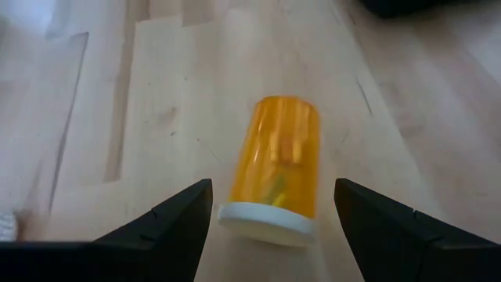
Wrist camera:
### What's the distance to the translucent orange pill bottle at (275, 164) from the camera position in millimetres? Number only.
107

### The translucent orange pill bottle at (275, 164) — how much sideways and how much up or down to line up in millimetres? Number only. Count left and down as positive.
(0, -10)

